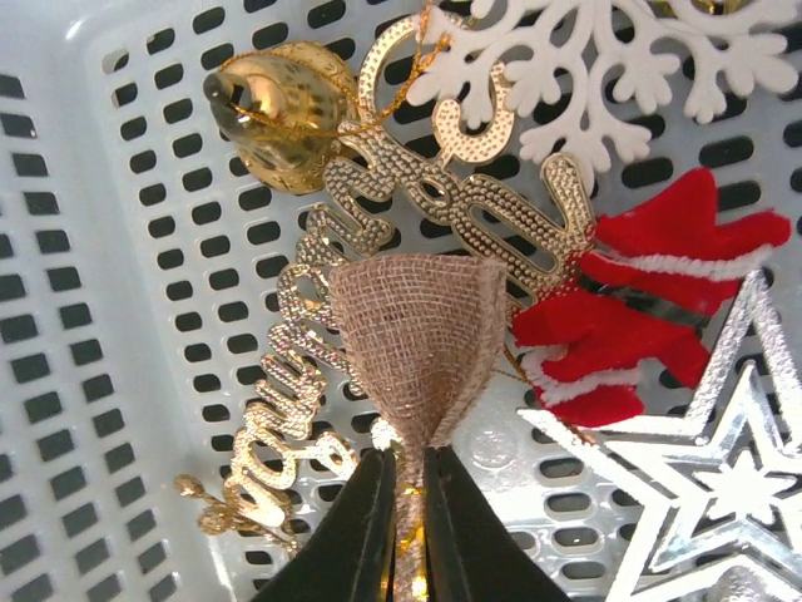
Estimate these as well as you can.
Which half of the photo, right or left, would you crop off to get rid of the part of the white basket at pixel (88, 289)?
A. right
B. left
B. left
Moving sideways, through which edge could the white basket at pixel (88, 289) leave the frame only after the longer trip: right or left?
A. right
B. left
A. right
